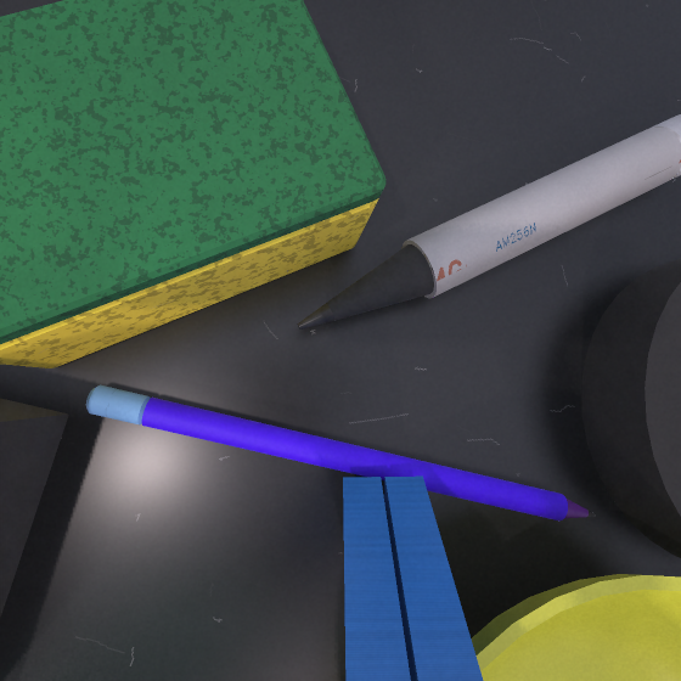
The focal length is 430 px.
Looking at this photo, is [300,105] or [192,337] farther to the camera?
[192,337]

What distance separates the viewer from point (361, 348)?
0.127 meters

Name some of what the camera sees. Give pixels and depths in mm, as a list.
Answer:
- marker (513, 224): 118 mm
- pen (326, 452): 114 mm
- sponge (164, 164): 85 mm

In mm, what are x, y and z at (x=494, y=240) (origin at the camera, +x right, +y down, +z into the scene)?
(42, -28, 117)

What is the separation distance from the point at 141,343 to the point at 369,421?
0.068 meters

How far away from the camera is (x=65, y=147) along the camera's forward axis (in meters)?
0.083

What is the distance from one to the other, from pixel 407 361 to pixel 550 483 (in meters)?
0.057

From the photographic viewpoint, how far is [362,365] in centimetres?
12.6

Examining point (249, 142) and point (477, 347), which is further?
point (477, 347)

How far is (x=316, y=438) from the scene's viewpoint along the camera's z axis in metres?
0.116

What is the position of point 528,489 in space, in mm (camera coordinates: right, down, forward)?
(54, 43, 122)

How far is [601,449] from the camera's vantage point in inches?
5.00

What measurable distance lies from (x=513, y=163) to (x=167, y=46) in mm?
107

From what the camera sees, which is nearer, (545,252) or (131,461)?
(131,461)

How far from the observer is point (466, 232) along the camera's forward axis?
116 mm

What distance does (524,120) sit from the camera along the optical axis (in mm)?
143

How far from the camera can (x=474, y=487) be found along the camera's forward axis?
4.66 inches

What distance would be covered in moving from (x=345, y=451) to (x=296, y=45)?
97 mm
